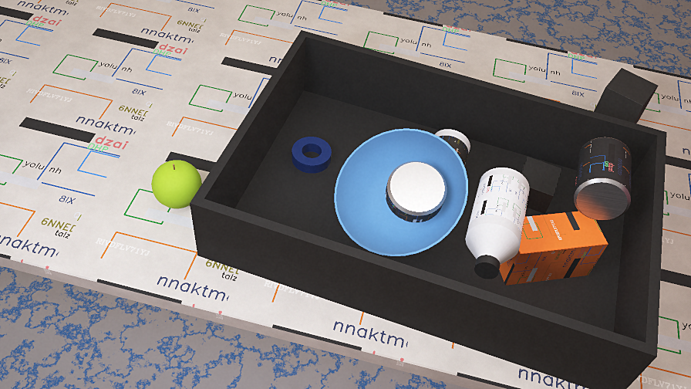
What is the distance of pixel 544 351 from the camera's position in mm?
867

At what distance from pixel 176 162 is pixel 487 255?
46.8 centimetres

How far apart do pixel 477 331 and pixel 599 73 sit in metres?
0.677

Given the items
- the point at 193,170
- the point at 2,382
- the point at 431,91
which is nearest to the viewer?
the point at 193,170

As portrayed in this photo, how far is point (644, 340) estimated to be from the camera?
81.5 centimetres

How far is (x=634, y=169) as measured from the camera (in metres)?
1.102

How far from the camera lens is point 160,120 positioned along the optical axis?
3.757ft

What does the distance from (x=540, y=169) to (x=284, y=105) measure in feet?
1.390

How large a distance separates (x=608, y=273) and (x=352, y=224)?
38.8cm

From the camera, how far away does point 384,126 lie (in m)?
1.173

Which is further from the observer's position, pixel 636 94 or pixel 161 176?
pixel 636 94

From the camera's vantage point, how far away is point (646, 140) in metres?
1.053

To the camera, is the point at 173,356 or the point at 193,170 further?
the point at 173,356

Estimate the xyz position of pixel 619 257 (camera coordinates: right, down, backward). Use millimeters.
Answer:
(415, 95, -1034)

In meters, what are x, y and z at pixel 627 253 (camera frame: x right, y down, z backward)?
(0.414, 0.087, -1.003)

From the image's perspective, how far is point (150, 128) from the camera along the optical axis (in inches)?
44.52

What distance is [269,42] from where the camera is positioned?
4.258 feet
